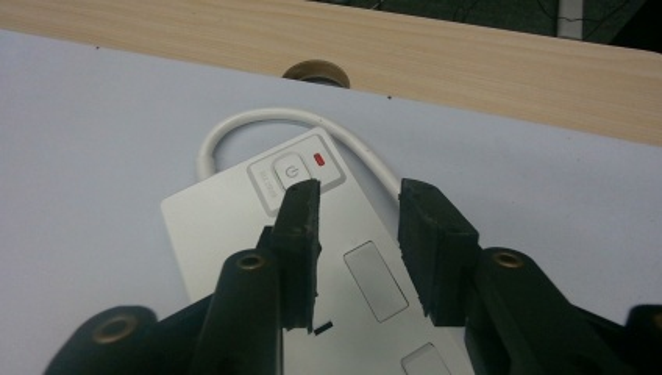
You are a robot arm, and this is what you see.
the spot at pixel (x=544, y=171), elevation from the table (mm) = 0
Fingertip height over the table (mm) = 57
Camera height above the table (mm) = 163
